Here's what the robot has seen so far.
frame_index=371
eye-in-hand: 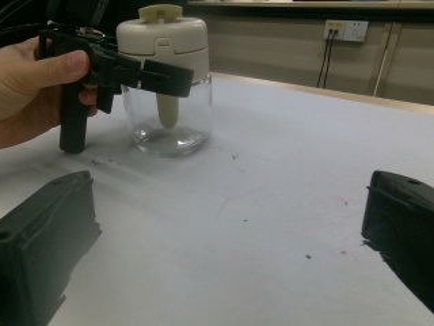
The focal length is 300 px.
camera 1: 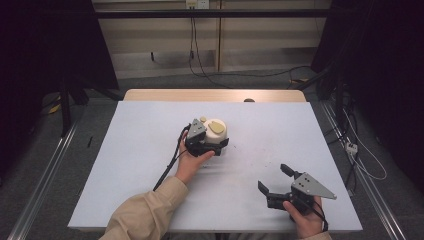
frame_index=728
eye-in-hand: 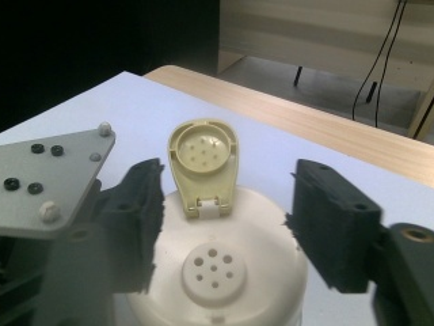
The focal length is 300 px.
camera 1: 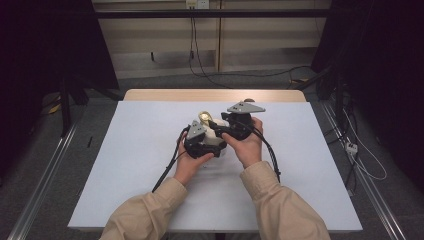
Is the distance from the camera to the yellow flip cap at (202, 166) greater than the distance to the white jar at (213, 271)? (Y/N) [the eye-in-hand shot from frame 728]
Y.

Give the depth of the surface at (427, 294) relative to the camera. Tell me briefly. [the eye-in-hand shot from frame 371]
Looks like 7.3 centimetres.

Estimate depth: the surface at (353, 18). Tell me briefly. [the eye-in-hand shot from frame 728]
It's 118.9 centimetres away.

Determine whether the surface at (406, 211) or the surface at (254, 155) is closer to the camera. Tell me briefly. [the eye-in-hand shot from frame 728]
The surface at (406, 211) is the nearer one.

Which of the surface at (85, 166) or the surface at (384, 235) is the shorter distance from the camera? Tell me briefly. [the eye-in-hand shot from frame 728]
The closer one is the surface at (384, 235).

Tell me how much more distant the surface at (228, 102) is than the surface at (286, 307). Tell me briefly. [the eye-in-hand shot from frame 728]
35.9 centimetres, approximately.

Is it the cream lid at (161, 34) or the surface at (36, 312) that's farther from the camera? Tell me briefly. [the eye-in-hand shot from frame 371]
Probably the cream lid at (161, 34).

